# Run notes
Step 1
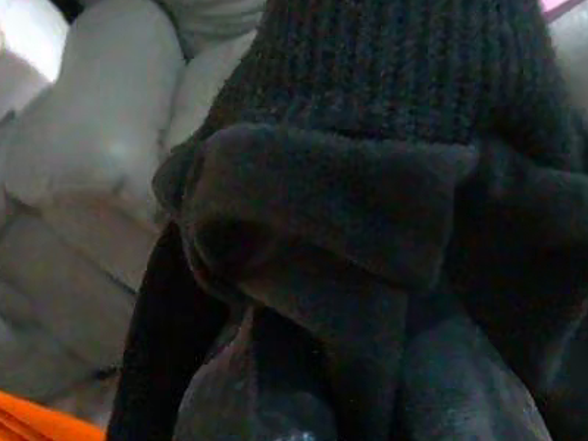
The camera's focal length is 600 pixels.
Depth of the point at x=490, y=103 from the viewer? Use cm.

~7.0cm

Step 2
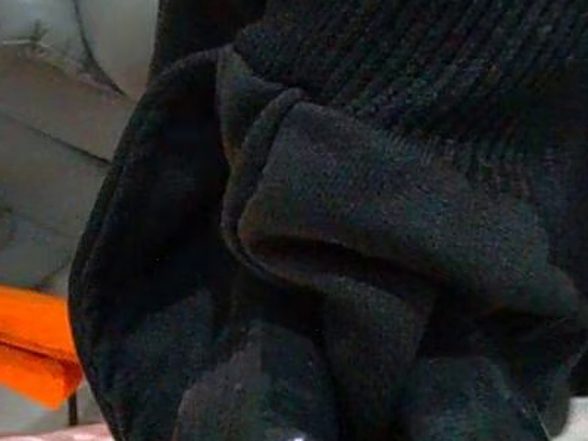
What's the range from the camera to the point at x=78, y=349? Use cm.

~11.0cm

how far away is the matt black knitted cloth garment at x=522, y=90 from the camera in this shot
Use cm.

~6.9cm

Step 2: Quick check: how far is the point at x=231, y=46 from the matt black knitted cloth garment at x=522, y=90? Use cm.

~4.1cm

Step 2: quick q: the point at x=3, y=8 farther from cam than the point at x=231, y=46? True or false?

true

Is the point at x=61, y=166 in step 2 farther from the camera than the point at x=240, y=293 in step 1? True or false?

true

